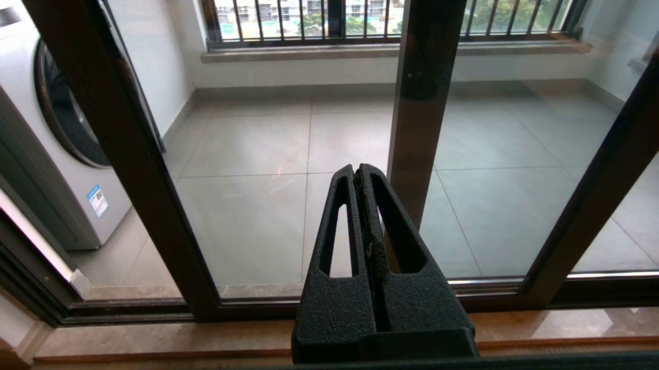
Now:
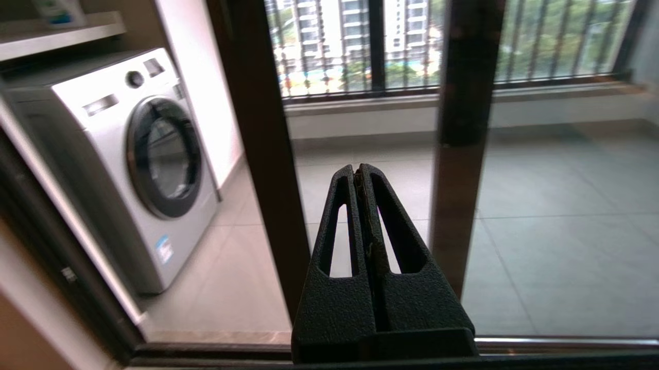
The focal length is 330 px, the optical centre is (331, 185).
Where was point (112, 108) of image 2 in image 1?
[12, 29]
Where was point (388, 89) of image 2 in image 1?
[346, 35]
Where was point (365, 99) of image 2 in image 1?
[321, 46]
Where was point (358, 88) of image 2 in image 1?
[315, 33]
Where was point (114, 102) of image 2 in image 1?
[14, 19]
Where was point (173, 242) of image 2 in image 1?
[108, 194]
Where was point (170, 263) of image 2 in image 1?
[106, 216]
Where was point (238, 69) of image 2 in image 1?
out of view
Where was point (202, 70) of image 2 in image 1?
out of view
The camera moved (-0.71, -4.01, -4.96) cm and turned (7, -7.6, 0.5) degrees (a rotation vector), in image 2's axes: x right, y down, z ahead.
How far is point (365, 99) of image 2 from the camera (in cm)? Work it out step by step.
Same point in image 1: (321, 46)
Lens distortion: small
With the camera's turn undone = (321, 46) rotated by (-7, 7.6, -0.5) degrees = (363, 91)
Parallax in y = 91 - 99 = -8 px, too small to triangulate
Depth ≈ 207.7 cm
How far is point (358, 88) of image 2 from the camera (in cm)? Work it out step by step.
Same point in image 1: (315, 33)
Lens distortion: small
With the camera's turn undone = (315, 33) rotated by (-7, 7.6, -0.5) degrees = (358, 79)
Parallax in y = 79 - 88 = -9 px, too small to triangulate
Depth ≈ 216.1 cm
